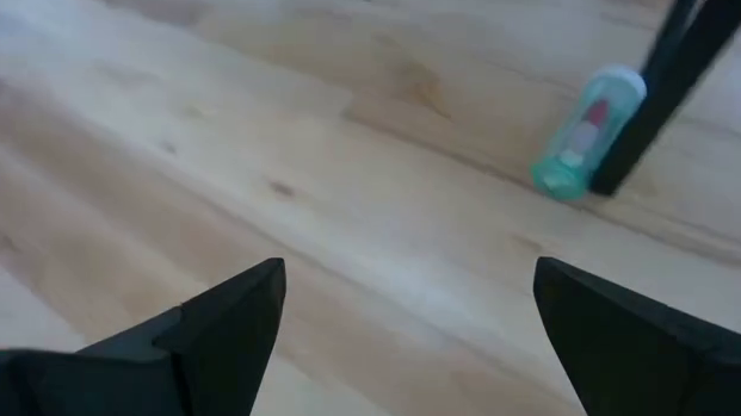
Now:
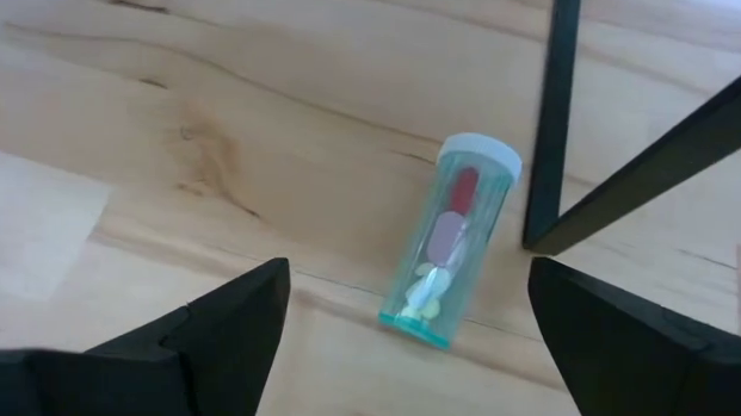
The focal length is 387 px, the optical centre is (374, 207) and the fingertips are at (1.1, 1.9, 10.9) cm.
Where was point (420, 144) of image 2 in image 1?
[564, 88]
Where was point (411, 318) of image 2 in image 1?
[566, 164]
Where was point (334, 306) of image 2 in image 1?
[497, 170]
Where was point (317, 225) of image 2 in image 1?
[488, 126]
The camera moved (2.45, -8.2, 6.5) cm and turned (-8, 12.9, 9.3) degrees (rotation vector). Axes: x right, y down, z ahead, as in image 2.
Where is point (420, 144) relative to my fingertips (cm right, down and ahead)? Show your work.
In image 1: (564, 88)
Lens distortion: small
With the camera's turn undone = (564, 88) rotated by (8, -12.9, -9.3) degrees = (448, 15)
Shift in y = 15 - 144 = -129 px
Pixels from centre = 15 - 207 = -192 px
Depth = (focal length * move down - pixels from centre * move ahead) / shift = (387 * (-8.2) - (-192) * 6.5) / (-129) = (-3173.4 - (-1248)) / (-129) = -1925.4 / (-129) = 14.9 cm
Right of the camera = (x - centre x) * depth / focal length = (420 - 374) * 14.9 / 387 = 1.8 cm
Down from the camera = (y - centre y) * depth / focal length = (144 - 207) * 14.9 / 387 = -2.4 cm
From the fingertips = (right, down, depth) - fingertips = (1.8, -2.4, 14.9) - (1.1, 1.9, 10.9) = (0.7, -4.3, 4.0) cm
Is that point where the fingertips would close? no
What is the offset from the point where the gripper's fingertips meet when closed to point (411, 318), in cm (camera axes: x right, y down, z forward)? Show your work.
In image 1: (566, 164)
Lens distortion: small
With the camera's turn undone = (566, 164) rotated by (8, -12.9, -9.3) degrees = (458, 91)
Shift in y = 91 - 318 = -227 px
Pixels from centre = 91 - 207 = -116 px
Depth = (focal length * move down - pixels from centre * move ahead) / shift = (387 * (-8.2) - (-116) * 6.5) / (-227) = (-3173.4 - (-754)) / (-227) = -2419.4 / (-227) = 10.7 cm
Right of the camera = (x - centre x) * depth / focal length = (411 - 374) * 10.7 / 387 = 1.0 cm
Down from the camera = (y - centre y) * depth / focal length = (318 - 207) * 10.7 / 387 = 3.1 cm
From the fingertips = (right, down, depth) - fingertips = (1.0, 3.1, 10.7) - (1.1, 1.9, 10.9) = (-0.1, 1.2, -0.2) cm
Is that point where the fingertips would close? maybe
